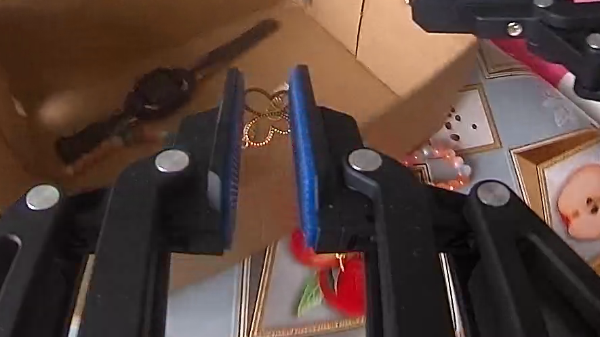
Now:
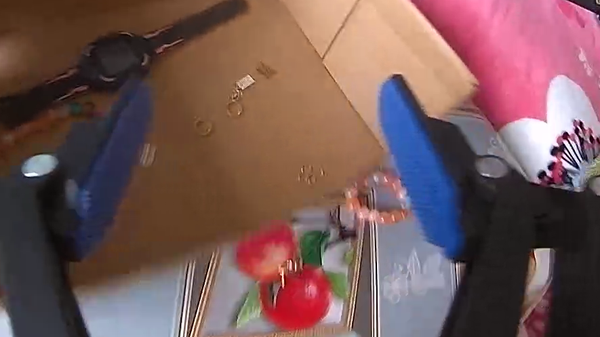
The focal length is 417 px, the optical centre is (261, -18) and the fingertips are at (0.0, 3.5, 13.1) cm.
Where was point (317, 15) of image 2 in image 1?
[340, 15]
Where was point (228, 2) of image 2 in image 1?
[260, 25]
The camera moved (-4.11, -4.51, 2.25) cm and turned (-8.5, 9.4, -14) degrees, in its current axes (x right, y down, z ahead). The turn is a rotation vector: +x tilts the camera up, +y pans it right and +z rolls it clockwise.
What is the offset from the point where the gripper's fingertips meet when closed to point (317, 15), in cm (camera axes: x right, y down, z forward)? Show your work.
Same point in image 1: (340, 15)
Lens distortion: small
Corrected for the turn = (340, 15) rotated by (8.5, -9.4, 14) degrees = (268, -37)
Disparity in y = -37 - 15 = -52 px
Pixels from centre = -37 - (-18) = -19 px
Depth = (focal length * move down - pixels from centre * move ahead) / disparity = (417 * (-4.51) - (-19) * 2.25) / (-52) = (-1880.67 - (-42.75)) / (-52) = -1837.92 / (-52) = 35.3 cm
Right of the camera = (x - centre x) * depth / focal length = (317 - 261) * 35.3 / 417 = 4.7 cm
Down from the camera = (y - centre y) * depth / focal length = (15 - (-18)) * 35.3 / 417 = 2.8 cm
From the fingertips = (right, down, depth) - fingertips = (4.7, 2.8, 35.3) - (0.0, 3.5, 13.1) = (4.7, -0.7, 22.2) cm
Would the fingertips close on that exact spot? no
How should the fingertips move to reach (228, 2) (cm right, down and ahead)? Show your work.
Same point in image 1: (260, 25)
Lens distortion: small
Corrected for the turn = (260, 25) rotated by (8.5, -9.4, 14) degrees = (189, -46)
Disparity in y = -46 - 2 = -48 px
Pixels from centre = -46 - (-18) = -28 px
Depth = (focal length * move down - pixels from centre * move ahead) / disparity = (417 * (-4.51) - (-28) * 2.25) / (-48) = (-1880.67 - (-63)) / (-48) = -1817.67 / (-48) = 37.9 cm
Right of the camera = (x - centre x) * depth / focal length = (228 - 261) * 37.9 / 417 = -3.0 cm
Down from the camera = (y - centre y) * depth / focal length = (2 - (-18)) * 37.9 / 417 = 1.8 cm
From the fingertips = (right, down, depth) - fingertips = (-3.0, 1.8, 37.9) - (0.0, 3.5, 13.1) = (-3.0, -1.7, 24.8) cm
Would the fingertips close on that exact spot? no
